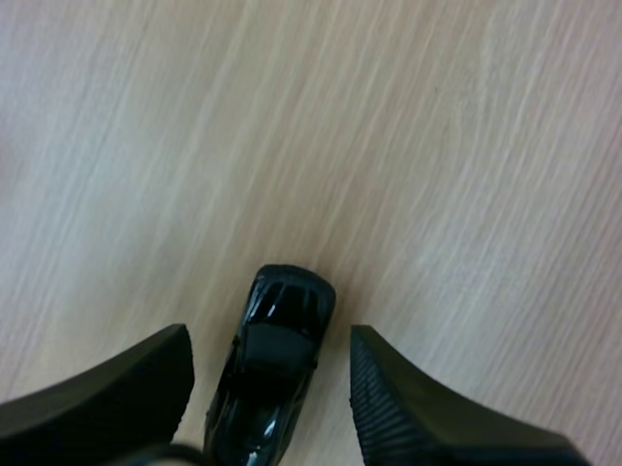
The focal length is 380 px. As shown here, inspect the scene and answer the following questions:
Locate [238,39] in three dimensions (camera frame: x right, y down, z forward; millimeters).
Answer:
(-25, -66, 124)

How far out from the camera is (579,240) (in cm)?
13.0

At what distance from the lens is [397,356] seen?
3.80 inches

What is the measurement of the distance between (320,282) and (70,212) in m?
0.090

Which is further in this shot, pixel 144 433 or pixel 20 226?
pixel 20 226

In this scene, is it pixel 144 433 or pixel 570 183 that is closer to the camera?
pixel 144 433

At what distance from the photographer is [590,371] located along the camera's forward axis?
13.4 centimetres

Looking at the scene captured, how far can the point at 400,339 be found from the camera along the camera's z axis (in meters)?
0.133

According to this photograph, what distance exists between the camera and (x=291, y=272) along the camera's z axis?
0.393ft

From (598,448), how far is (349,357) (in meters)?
0.097

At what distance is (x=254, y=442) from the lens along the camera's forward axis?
0.375 feet

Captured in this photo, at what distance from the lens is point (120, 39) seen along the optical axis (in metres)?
0.124

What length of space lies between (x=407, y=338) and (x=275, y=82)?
9.9 cm

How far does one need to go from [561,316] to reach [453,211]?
2.15 inches

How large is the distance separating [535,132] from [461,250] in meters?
0.047

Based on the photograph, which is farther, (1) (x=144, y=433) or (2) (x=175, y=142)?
(2) (x=175, y=142)

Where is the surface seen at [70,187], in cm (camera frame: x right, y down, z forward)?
(-8.4, -1.7, 12.9)

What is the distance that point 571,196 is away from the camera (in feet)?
0.421

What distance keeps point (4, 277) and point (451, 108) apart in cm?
16.5

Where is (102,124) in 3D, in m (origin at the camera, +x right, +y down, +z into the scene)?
(-0.071, -0.038, 0.127)

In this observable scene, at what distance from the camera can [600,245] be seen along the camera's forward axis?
0.130 metres
